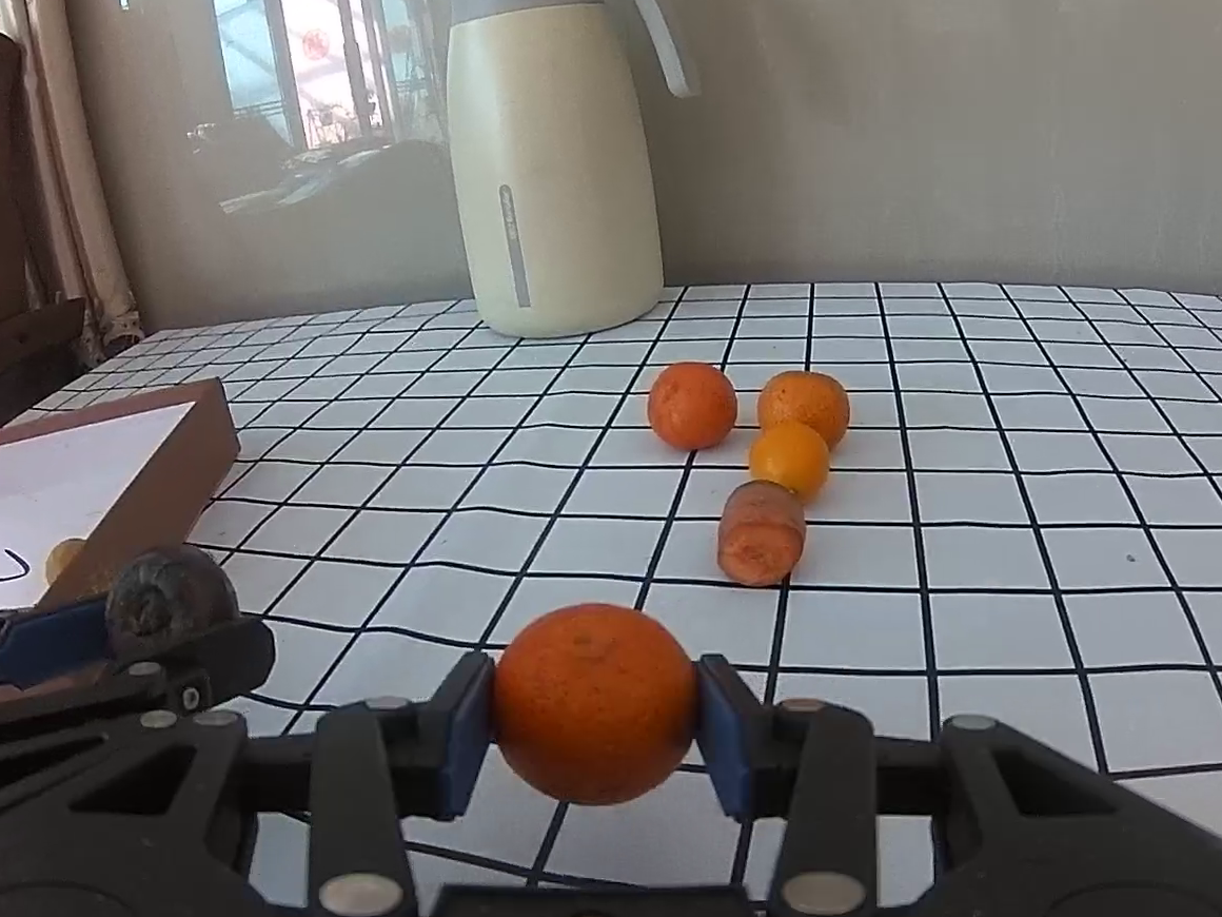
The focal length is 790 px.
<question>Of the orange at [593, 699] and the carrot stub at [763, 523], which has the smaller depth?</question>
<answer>That would be the orange.</answer>
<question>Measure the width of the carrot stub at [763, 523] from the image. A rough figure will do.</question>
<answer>Maybe 3 cm.</answer>
